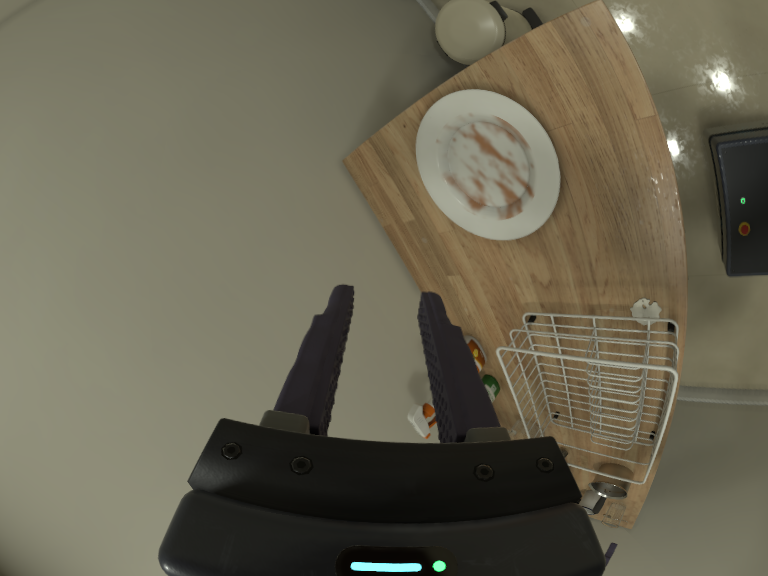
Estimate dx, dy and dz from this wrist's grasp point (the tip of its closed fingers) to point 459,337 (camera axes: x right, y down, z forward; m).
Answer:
(0.030, 0.013, -0.047)

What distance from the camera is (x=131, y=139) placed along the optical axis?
39.7cm

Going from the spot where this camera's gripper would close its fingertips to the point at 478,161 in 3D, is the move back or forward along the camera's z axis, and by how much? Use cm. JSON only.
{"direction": "forward", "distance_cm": 25.8}

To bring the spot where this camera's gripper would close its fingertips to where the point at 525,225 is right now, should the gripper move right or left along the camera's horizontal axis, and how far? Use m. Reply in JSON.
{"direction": "right", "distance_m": 0.218}

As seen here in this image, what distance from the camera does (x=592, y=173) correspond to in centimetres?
31.2

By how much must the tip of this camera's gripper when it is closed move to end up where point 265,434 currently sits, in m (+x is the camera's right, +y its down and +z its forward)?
(-0.027, 0.024, -0.112)

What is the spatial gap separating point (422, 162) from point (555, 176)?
0.756 feet

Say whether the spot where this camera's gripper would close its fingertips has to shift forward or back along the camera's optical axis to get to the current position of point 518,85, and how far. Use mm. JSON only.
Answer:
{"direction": "forward", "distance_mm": 138}

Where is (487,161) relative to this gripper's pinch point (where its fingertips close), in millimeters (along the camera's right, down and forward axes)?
(159, -204, 247)

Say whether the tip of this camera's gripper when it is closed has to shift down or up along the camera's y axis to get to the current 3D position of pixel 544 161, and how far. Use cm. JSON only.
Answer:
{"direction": "up", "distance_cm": 17.7}

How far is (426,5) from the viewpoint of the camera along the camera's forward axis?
0.875 meters

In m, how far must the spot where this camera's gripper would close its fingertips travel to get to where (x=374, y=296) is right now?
0.543

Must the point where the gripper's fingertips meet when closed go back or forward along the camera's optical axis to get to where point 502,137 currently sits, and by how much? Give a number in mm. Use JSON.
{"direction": "forward", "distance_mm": 203}

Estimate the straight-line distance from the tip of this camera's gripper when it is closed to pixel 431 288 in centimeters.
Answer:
58.6

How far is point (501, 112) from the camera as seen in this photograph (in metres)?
0.333

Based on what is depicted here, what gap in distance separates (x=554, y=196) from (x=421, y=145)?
0.232m

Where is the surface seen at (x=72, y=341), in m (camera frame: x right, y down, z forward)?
(-0.585, 0.100, 0.334)

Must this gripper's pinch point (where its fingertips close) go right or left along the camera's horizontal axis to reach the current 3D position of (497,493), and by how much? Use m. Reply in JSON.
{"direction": "right", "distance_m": 0.021}

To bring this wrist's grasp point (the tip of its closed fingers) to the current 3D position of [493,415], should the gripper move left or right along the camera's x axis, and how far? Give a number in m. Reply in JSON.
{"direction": "right", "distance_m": 0.031}

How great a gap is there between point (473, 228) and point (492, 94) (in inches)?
9.29
